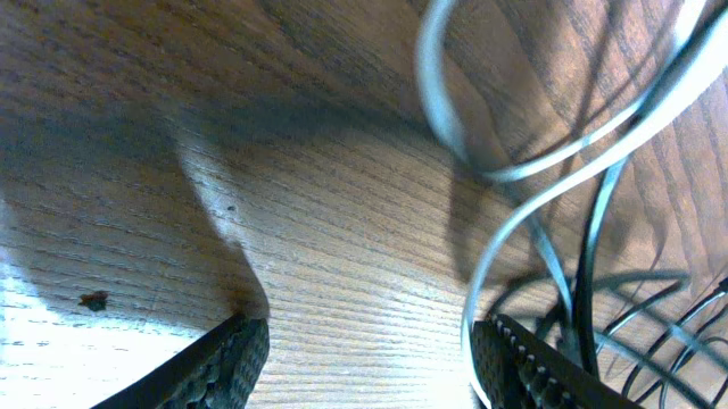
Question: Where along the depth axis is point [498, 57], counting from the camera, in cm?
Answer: 8.8 centimetres

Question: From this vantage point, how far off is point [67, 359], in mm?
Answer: 79 millimetres

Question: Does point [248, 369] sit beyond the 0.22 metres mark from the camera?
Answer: no

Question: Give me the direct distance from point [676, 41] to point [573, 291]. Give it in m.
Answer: 0.111 metres

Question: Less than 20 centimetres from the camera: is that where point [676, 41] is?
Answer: yes

